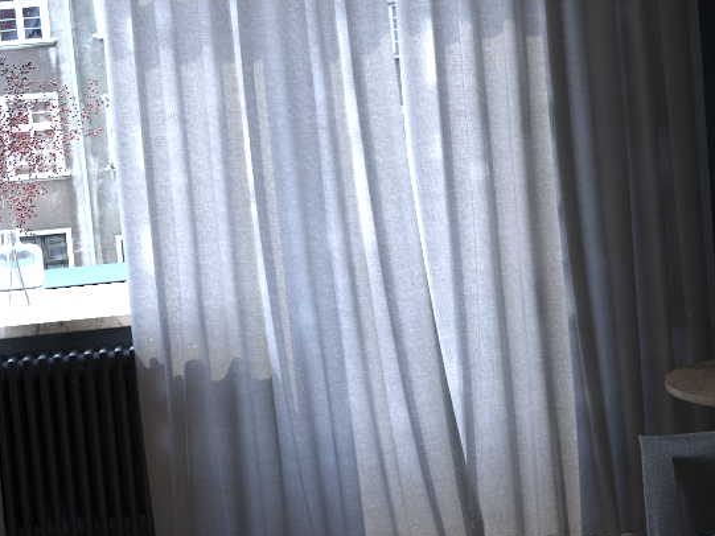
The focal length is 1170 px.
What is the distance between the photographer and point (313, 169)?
11.4ft

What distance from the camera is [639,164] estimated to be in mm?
3677

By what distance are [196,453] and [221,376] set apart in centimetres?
26

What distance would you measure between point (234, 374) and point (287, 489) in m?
0.39

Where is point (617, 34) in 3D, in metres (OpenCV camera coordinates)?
(0.79, -0.71, 3.59)

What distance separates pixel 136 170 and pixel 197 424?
0.79 m

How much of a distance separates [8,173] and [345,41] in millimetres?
1208

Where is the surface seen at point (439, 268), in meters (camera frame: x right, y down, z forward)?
(0.25, 0.00, 3.63)

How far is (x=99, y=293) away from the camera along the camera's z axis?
3.85 m

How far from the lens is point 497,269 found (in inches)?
143

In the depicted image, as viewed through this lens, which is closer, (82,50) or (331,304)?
(331,304)

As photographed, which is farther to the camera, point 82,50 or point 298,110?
point 82,50

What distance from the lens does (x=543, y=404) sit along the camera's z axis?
373 cm

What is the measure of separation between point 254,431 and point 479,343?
28.9 inches

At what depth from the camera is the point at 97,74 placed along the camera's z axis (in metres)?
3.80

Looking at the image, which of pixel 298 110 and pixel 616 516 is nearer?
pixel 298 110

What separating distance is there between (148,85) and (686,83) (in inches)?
64.7

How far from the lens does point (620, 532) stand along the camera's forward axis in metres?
3.75

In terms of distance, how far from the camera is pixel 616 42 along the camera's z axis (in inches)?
142

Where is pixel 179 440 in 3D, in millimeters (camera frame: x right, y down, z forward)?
(-536, 516, 3520)

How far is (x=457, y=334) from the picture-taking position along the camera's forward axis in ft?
12.0
